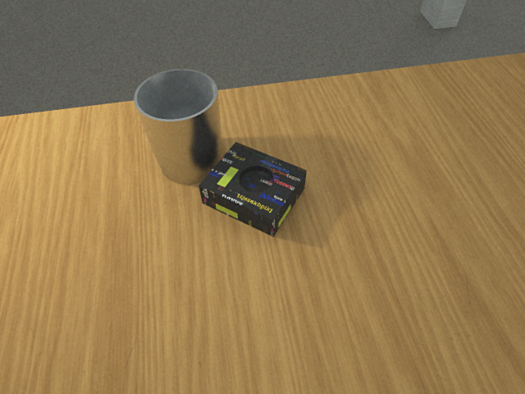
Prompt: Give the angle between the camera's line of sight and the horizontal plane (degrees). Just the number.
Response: 52

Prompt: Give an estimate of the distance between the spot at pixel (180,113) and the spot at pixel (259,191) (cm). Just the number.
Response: 15

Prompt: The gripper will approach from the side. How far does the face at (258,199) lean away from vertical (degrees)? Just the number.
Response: 90

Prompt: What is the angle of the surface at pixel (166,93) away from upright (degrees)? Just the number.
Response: 1

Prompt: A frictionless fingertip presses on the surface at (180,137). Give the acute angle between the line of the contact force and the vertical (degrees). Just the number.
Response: 89

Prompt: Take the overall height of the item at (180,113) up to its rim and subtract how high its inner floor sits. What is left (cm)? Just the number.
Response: 10

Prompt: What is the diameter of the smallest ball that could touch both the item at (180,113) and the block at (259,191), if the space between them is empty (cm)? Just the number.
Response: 1

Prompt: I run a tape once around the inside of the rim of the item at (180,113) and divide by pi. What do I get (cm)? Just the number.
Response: 8

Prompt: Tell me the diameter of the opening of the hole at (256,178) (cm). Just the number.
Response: 4

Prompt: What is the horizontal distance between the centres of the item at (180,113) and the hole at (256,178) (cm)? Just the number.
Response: 10

